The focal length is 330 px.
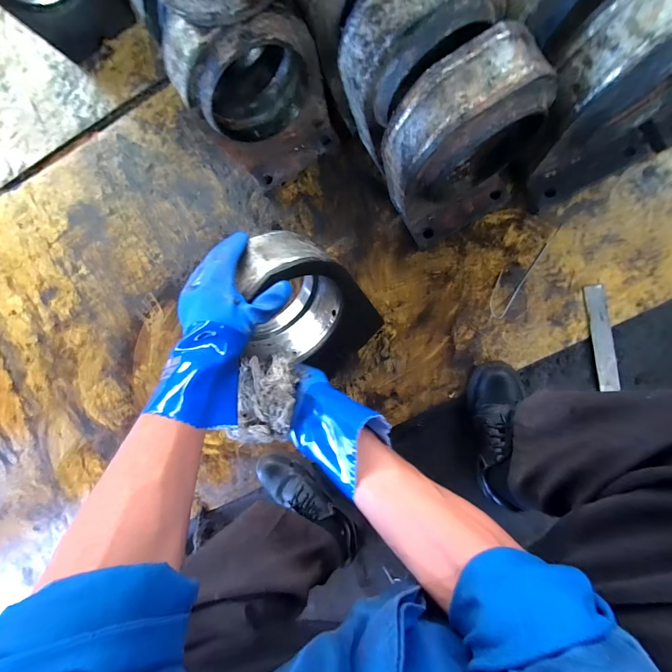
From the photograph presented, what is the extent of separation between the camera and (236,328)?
38.3 cm

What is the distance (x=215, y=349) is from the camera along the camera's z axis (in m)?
0.363

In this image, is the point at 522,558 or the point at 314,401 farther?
the point at 314,401

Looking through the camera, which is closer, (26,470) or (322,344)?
(322,344)

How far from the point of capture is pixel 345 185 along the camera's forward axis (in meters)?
0.730

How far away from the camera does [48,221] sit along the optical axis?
0.882m

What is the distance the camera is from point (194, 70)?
18.78 inches

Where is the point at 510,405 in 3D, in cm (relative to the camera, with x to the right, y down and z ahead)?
(33.7, 13.5, 63.4)

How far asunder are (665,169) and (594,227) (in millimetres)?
164

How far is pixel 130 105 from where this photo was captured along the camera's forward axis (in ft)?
2.758

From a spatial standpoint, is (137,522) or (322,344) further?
(322,344)

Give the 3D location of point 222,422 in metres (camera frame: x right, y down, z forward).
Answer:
(-0.127, 0.097, 0.367)

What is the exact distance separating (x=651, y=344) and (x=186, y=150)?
3.628 ft

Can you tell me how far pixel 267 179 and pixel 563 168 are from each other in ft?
1.973

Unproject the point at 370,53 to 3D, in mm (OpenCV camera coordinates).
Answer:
(46, -378, 439)

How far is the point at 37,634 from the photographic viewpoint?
19.0 centimetres

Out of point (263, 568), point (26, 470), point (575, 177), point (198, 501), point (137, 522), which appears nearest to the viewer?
point (137, 522)

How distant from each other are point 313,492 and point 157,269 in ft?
2.122

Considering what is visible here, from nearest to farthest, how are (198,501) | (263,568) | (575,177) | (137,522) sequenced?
(137,522) → (263,568) → (575,177) → (198,501)

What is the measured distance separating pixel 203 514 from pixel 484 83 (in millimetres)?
968

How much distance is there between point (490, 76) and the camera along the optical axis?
0.383 metres

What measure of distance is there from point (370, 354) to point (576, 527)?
460mm

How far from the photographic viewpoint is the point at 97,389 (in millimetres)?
859
